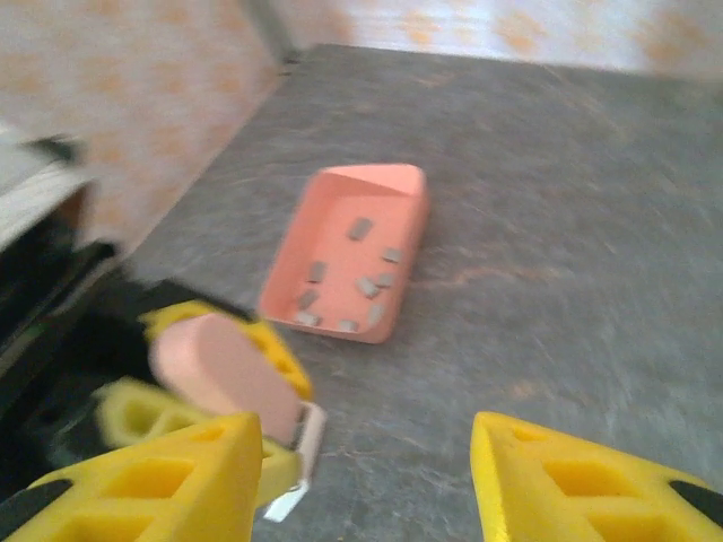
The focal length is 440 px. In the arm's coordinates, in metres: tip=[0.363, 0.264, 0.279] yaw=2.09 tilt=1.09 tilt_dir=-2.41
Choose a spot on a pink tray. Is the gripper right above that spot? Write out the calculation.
Pink tray: at (385, 194)
Where the gripper would land: (518, 522)
Offset right in the picture ≈ -0.080 m
Offset up in the picture ≈ 0.315 m
Picture right, in the arm's axes = (cos(yaw), sin(yaw)) = (cos(2.09), sin(2.09)) = (-0.496, 0.868)
Picture up, in the arm's axes = (-sin(yaw), cos(yaw)) = (-0.868, -0.496)
Move = offset right · picture right + offset up · picture up = -0.080 · (-0.496, 0.868) + 0.315 · (-0.868, -0.496) = (-0.234, -0.226) m
Target = tip + move = (0.363, 0.264) + (-0.234, -0.226) = (0.129, 0.038) m
Length of the move = √((-0.234)² + (-0.226)²) = 0.325 m
Lined up (within 0.02 m)? 0.325 ≥ 0.02, so no
